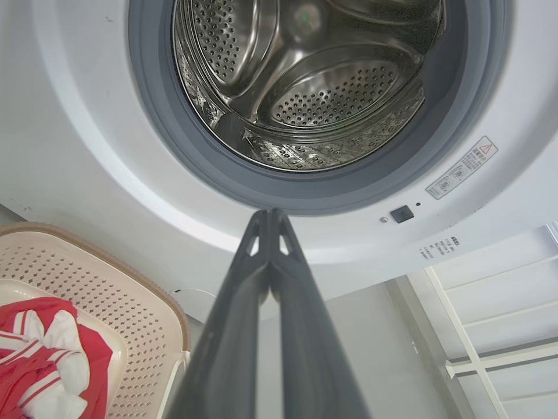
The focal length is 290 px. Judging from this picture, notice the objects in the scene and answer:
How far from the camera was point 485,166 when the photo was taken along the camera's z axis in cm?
30.5

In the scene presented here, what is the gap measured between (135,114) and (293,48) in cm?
41.1

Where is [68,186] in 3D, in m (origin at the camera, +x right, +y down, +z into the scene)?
(-0.274, -0.030, 0.360)

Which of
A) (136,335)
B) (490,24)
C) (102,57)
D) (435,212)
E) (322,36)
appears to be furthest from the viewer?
(322,36)

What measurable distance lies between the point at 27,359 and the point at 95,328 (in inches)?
5.47

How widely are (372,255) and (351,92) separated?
0.423 meters

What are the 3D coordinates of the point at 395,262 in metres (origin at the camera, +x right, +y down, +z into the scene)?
(0.158, 0.072, 0.394)

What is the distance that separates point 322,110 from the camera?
26.89 inches

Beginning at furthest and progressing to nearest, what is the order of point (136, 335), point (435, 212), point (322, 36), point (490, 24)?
point (322, 36), point (136, 335), point (435, 212), point (490, 24)

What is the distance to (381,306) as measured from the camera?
4.577 ft

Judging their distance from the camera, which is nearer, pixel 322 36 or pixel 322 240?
pixel 322 240

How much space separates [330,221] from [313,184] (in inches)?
2.19

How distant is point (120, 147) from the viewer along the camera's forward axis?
334 mm

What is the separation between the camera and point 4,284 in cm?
38.9

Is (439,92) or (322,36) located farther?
(322,36)

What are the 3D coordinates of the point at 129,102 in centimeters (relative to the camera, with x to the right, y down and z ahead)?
(-16.1, -11.5, 29.8)

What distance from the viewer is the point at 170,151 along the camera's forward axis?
0.334 m

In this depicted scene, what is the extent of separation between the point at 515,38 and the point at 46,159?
1.637 feet

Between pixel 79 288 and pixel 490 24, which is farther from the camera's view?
pixel 79 288

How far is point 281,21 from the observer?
0.555 metres

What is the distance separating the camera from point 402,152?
32.6 centimetres

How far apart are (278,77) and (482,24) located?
467mm

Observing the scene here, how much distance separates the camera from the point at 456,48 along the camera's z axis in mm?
253
